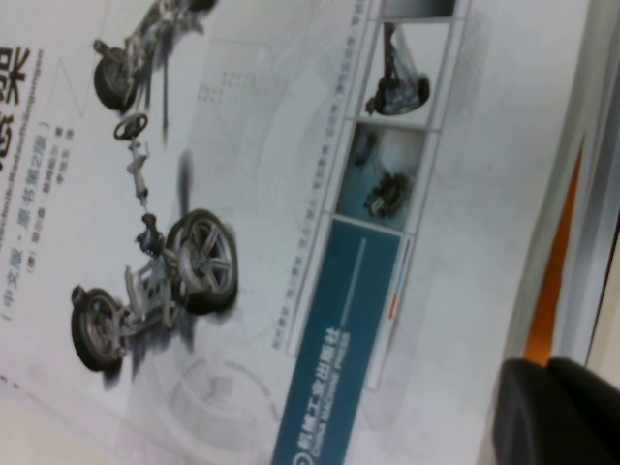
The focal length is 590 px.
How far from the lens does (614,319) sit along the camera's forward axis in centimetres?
20.6

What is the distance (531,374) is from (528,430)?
0.014 m

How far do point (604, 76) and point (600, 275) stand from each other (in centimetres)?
5.9

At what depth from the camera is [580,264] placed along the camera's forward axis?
0.164 meters

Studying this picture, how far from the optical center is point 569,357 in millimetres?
169

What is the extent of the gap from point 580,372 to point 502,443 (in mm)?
21

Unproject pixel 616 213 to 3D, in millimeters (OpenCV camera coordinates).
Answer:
(91, -10, 176)

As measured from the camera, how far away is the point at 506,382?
4.49 inches

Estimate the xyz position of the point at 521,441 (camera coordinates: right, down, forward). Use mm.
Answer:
(36, 33, 101)

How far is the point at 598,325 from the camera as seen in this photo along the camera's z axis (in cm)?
18.7

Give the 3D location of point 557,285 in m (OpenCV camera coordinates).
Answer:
(0.064, 0.010, 0.153)

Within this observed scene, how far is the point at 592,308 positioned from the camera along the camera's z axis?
0.177 metres

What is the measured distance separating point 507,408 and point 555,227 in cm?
5.9

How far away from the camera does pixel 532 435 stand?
9.1 cm

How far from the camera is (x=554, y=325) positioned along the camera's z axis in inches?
6.08

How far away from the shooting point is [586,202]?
0.158 m
